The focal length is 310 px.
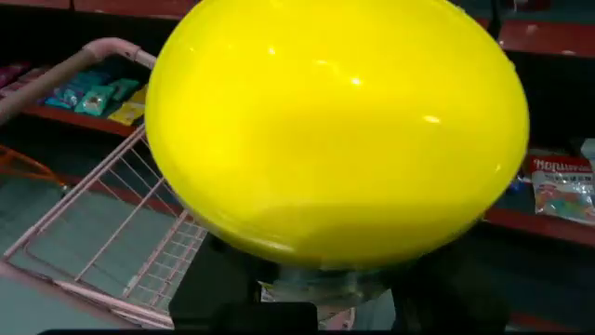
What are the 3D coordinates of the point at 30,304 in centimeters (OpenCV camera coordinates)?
(-104.8, 51.0, 117.2)

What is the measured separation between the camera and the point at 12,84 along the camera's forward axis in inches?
45.73

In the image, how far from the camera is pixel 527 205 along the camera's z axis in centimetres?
69.9

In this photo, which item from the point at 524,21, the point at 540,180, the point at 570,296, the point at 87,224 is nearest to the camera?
the point at 524,21

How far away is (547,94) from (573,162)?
7.17 inches

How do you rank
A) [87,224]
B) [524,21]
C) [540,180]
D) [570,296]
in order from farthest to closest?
[87,224] → [570,296] → [540,180] → [524,21]

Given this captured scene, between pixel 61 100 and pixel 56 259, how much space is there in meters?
0.67

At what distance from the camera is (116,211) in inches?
52.74

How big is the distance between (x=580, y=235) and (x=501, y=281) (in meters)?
0.38

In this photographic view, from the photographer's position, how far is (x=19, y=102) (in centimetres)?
43.5

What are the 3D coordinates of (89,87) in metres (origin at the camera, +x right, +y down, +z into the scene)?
(-0.734, -0.302, 1.048)

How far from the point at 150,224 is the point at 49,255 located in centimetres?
44.2

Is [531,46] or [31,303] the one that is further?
[31,303]

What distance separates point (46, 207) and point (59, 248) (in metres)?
0.26

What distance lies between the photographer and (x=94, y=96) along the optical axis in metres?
1.01

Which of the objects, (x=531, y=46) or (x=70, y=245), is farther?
(x=70, y=245)

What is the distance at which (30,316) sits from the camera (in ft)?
3.74

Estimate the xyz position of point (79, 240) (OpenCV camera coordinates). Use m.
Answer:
(-0.937, 0.285, 1.277)

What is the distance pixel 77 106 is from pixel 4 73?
0.52 meters

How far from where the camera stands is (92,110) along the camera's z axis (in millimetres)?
986

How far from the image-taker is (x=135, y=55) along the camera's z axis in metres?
0.55

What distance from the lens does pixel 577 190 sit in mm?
680

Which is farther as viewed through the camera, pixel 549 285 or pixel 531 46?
pixel 549 285
